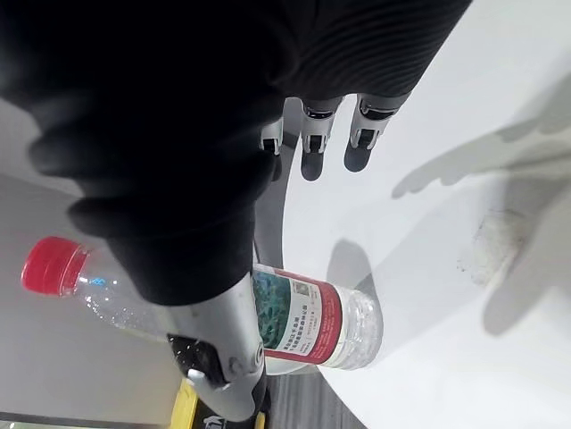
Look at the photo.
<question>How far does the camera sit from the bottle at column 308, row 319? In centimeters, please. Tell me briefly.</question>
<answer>Close to 17.7 cm.</answer>
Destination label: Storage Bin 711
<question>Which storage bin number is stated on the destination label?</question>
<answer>The destination label states storage bin number 711.</answer>
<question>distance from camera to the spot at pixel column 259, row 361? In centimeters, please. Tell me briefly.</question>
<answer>8.0 cm.</answer>
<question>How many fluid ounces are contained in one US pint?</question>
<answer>16 US fluid ounces.</answer>
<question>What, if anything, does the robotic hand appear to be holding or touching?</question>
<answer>The robotic hand appears to be at the plastic bottle, although the photo does not make clear whether it has a firm grip.</answer>
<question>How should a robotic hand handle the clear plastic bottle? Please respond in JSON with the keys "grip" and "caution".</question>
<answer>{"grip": "Hold the body of the bottle with gentle, even pressure.", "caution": "Avoid squeezing hard, as the thin plastic may deform."}</answer>
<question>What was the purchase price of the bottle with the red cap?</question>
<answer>The price of the bottle cannot be determined from the photo.</answer>
